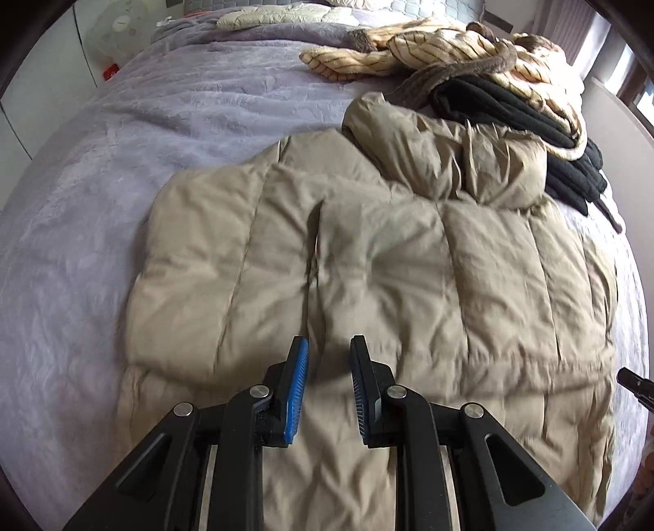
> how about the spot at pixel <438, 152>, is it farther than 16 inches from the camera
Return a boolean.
False
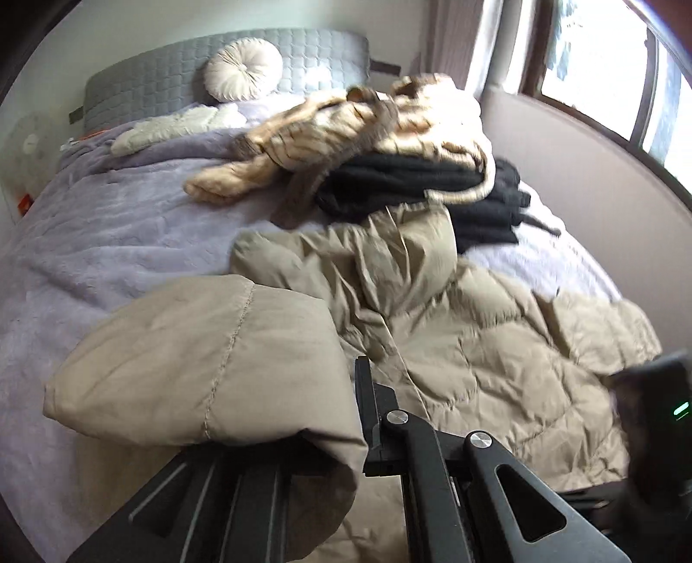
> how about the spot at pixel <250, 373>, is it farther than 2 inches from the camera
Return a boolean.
True
